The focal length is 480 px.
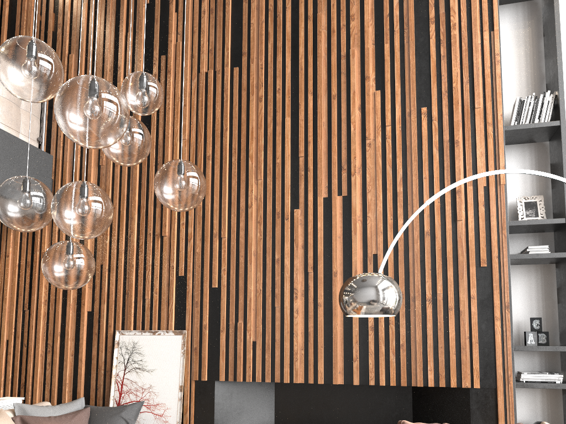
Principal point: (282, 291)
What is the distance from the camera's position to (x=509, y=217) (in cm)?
430

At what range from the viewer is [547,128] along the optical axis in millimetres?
4017

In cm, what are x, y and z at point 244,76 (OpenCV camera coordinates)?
(-36, -201, 453)

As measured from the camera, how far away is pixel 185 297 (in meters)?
4.48

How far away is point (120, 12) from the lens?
4.98 meters

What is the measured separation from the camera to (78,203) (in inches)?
74.1

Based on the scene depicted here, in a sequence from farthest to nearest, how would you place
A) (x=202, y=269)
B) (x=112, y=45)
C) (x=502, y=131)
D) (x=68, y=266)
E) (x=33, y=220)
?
(x=112, y=45)
(x=202, y=269)
(x=502, y=131)
(x=68, y=266)
(x=33, y=220)

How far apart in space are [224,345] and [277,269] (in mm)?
826

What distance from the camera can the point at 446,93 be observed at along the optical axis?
4.05 meters

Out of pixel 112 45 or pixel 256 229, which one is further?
pixel 112 45

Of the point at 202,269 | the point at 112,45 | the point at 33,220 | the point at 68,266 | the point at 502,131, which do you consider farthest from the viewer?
the point at 112,45

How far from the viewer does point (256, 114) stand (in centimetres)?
447

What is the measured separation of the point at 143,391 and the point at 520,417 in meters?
3.30

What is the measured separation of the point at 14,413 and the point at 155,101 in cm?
309

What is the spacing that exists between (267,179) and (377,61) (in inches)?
55.3

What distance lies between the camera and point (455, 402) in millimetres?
3915

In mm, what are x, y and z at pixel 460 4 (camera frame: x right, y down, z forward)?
(1500, -2422, 4085)

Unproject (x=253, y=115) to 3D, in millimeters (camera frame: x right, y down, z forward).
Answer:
(-267, -1612, 4452)

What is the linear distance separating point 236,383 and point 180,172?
2689 mm

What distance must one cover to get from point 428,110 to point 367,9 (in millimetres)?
1094

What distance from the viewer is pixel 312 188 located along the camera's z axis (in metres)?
4.24

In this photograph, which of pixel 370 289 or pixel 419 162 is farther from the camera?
pixel 419 162
